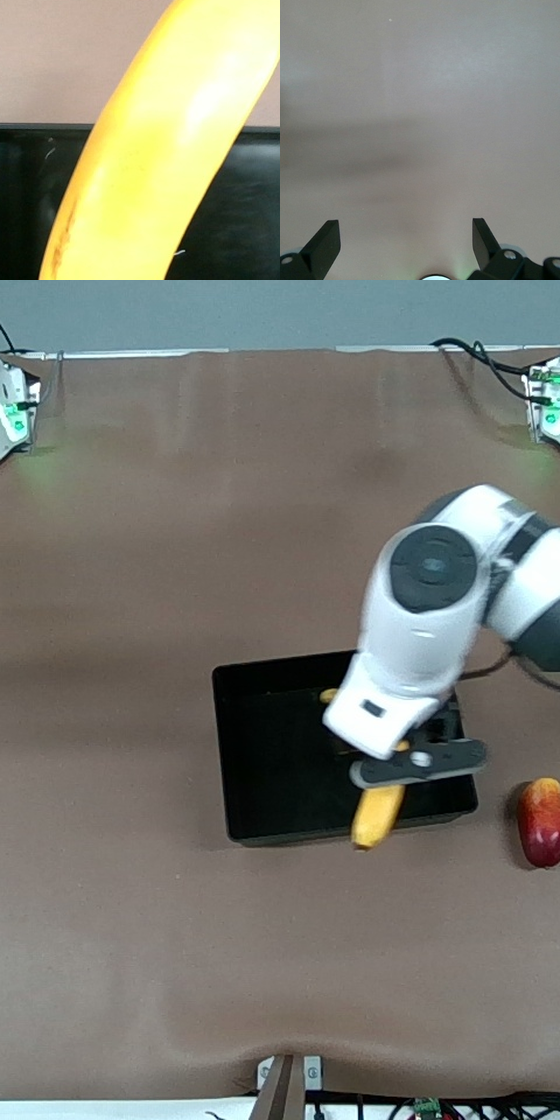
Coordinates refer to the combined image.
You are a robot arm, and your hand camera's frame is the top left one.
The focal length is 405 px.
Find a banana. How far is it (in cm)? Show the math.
Position in the image: (172, 172)
Endpoints: (83, 150), (204, 194)
Size in pixels = sqrt((204 - 83)^2 + (194 - 150)^2) = 129 px
Real size: about 3.5 cm
Distance from the camera = focal length * real size / size in pixels = 405 * 3.5 / 129 = 11.0 cm
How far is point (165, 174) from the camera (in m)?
0.104
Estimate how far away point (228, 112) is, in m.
0.104
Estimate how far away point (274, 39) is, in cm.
10.5
